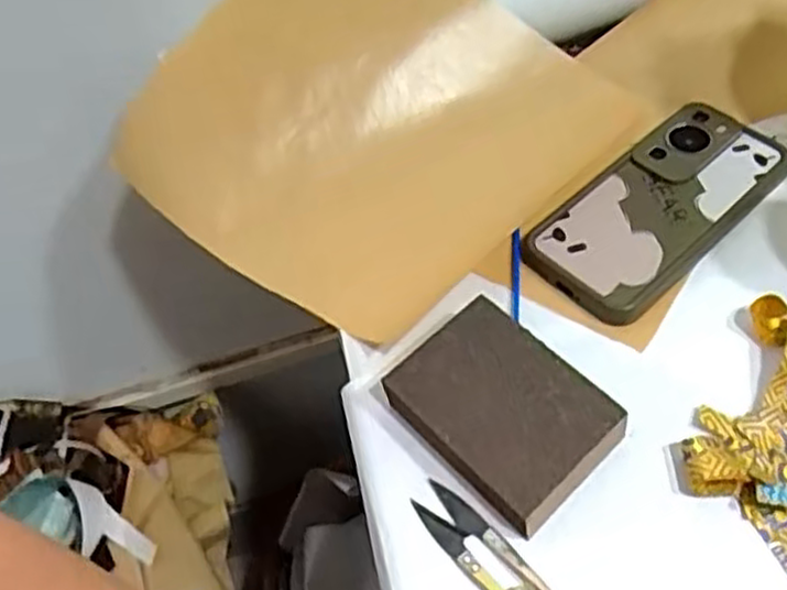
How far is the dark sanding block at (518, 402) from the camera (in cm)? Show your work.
Edges: (424, 340), (581, 484)
True size ≈ 10.1 cm
Apparent size = √((581 − 424)² + (484 − 340)²) = 213 px
Focal length ≈ 800 px
Depth = focal length × true size ÷ apparent size = 800 × 10.1 ÷ 213 = 37.9 cm
